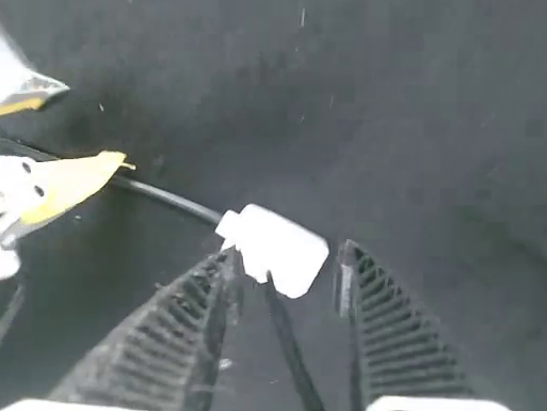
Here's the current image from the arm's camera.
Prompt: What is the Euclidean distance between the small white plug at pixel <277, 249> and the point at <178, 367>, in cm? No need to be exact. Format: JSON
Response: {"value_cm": 17}

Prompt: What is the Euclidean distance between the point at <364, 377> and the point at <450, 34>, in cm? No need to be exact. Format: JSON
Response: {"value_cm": 21}

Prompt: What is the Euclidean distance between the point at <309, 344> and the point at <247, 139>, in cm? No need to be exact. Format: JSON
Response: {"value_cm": 12}

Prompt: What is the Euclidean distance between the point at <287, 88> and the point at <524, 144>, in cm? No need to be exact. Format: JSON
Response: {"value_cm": 13}

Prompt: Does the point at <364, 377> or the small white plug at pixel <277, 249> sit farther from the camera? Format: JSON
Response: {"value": "small white plug at pixel <277, 249>"}

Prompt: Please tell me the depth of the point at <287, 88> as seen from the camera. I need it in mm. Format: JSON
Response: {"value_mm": 247}

